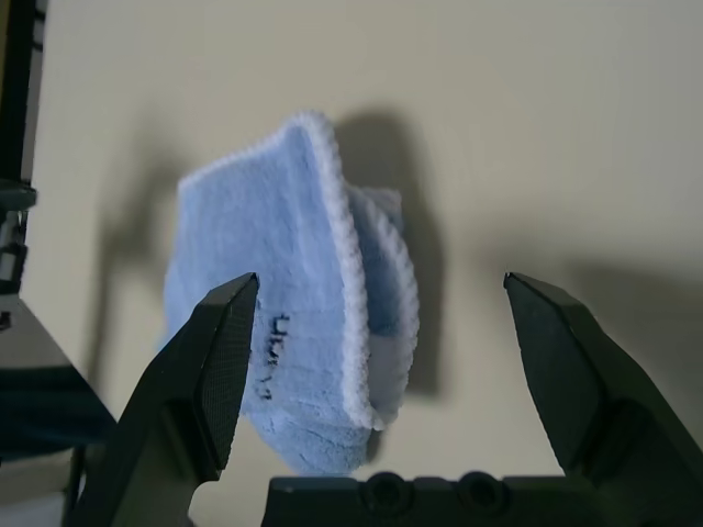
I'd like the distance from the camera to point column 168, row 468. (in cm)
7.8 cm
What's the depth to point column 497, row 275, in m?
0.172 m
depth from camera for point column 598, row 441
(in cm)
8.2 cm
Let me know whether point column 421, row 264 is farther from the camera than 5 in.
Yes
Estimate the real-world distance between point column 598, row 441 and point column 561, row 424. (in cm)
1.0 cm
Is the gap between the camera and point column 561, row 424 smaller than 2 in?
No
